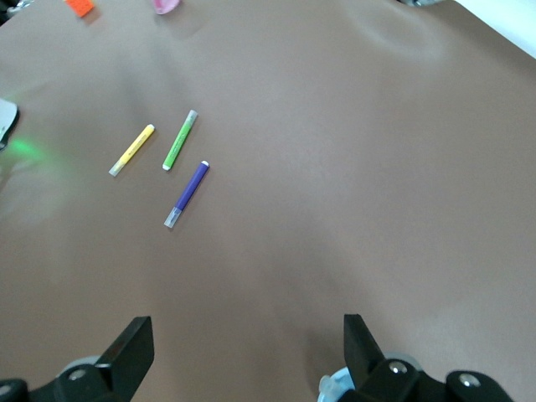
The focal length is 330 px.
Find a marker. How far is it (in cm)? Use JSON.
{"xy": [203, 167], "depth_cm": 57.6}
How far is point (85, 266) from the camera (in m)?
0.600
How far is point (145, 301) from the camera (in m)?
0.522
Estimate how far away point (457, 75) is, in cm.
47.9
